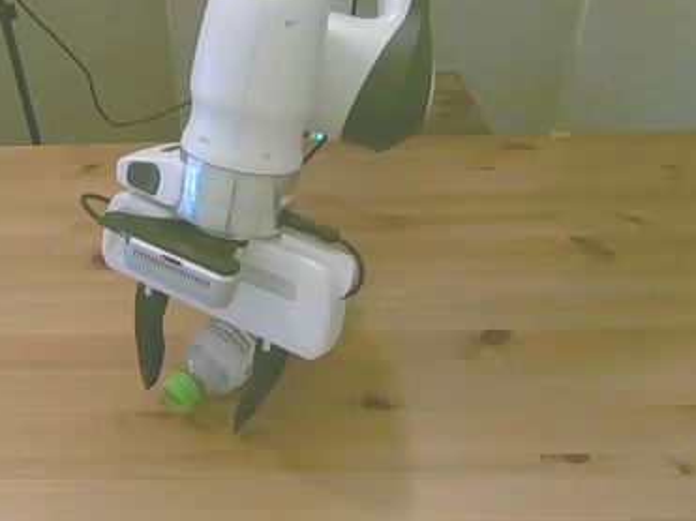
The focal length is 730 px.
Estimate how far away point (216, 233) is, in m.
0.51
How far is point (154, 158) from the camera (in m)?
0.53
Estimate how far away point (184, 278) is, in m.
0.55
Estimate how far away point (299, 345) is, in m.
0.51
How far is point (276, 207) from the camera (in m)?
0.50
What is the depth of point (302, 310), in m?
0.51
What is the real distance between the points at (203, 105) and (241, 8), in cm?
6.9
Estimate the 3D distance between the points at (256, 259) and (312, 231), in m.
0.04
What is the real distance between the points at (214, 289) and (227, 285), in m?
0.01
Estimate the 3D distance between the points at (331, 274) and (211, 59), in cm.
16.6
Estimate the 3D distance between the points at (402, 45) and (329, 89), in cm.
6.3
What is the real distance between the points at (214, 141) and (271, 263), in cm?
9.5
